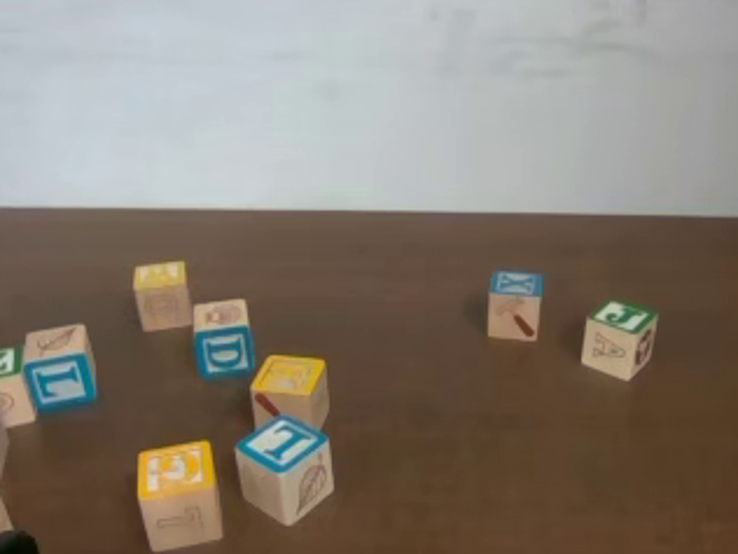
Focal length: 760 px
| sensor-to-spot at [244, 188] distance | 64.6 cm |
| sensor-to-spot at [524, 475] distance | 35.4 cm |
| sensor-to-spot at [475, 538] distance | 32.1 cm |
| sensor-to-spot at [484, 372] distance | 43.1 cm |
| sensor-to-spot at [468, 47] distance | 57.6 cm |
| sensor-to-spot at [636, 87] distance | 57.8 cm |
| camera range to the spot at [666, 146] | 59.7 cm |
